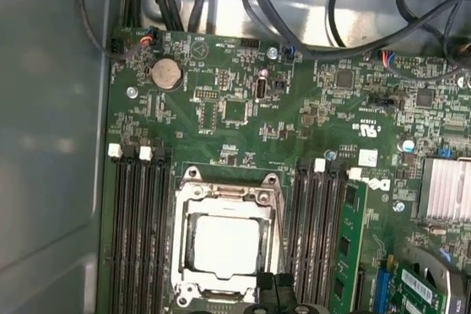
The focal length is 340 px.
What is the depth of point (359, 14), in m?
0.24
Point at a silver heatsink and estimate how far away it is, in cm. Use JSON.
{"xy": [457, 186], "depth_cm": 22.8}
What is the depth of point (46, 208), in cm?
17.6
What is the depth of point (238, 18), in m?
0.24
